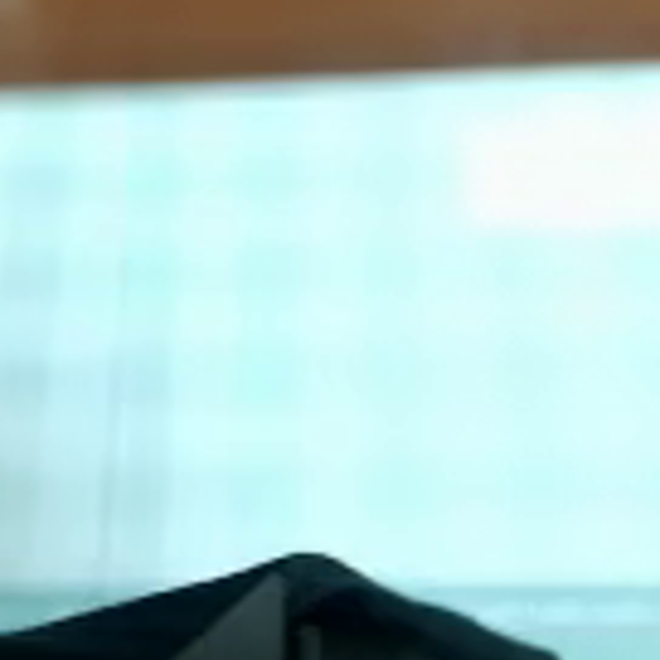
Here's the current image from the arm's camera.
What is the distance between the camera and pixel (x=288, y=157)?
Maybe 759 mm.
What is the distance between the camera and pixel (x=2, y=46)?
Maybe 808 mm.
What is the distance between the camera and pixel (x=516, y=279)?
Maybe 708 mm.
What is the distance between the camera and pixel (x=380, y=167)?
Maybe 753 mm.
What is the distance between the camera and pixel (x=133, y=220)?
Maybe 740 mm.
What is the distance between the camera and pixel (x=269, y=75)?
Maybe 788 mm.
